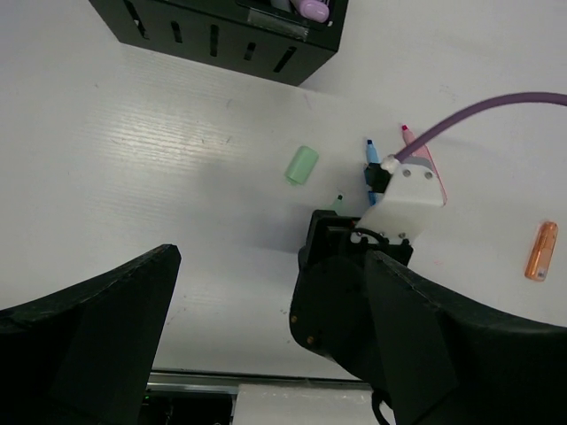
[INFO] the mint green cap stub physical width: 25 millimeters
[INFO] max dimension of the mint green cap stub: 45 millimeters
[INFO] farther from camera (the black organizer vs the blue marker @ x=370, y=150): the blue marker
